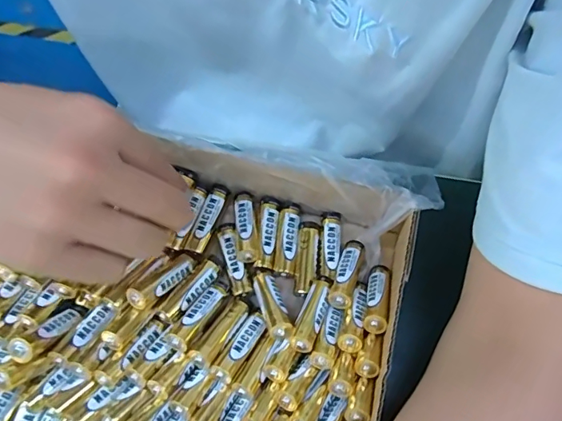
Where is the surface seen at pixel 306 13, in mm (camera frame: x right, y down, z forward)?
(15, -111, 274)

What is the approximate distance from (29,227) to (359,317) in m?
0.17

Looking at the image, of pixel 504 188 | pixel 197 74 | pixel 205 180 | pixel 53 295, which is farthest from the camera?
pixel 197 74

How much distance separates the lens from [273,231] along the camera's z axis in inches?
12.00

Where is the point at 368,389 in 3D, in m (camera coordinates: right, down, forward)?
(0.048, 0.099, 0.248)

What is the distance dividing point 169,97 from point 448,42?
221 mm

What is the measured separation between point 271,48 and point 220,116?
0.274 ft

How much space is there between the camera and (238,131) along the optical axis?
390mm

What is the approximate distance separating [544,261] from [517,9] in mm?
113

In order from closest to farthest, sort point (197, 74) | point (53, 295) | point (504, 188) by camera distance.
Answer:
1. point (504, 188)
2. point (53, 295)
3. point (197, 74)

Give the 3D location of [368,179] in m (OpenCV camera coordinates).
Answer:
(0.051, -0.018, 0.269)

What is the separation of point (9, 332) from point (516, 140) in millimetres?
283

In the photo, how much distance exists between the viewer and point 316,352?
0.25 metres

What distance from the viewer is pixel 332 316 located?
271 mm

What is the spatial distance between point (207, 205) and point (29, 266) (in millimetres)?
120

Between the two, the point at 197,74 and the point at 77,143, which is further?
the point at 197,74

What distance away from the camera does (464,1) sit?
8.37 inches

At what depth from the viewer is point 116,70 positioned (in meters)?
0.36

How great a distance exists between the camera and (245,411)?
0.817ft

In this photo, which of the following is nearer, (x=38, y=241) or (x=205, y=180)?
(x=38, y=241)

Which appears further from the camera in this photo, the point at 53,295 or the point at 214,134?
the point at 214,134

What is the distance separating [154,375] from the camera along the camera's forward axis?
253 millimetres

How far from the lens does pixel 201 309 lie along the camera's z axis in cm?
27.3
